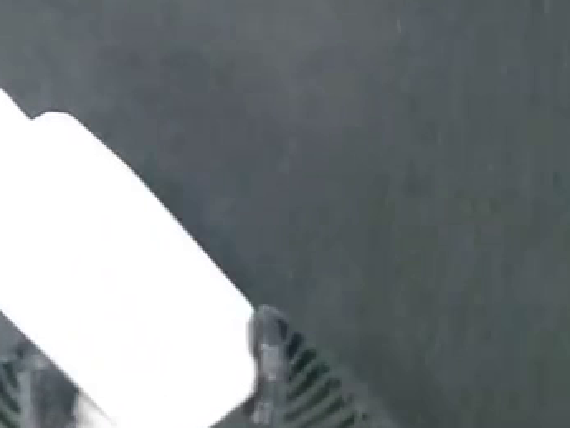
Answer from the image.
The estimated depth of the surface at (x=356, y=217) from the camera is 162 millimetres.
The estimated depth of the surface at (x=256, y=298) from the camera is 157 millimetres.
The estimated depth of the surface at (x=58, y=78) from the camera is 143 millimetres.
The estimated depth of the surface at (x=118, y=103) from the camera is 146 millimetres.
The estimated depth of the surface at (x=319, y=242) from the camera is 161 millimetres.
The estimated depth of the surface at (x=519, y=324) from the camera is 174 millimetres.
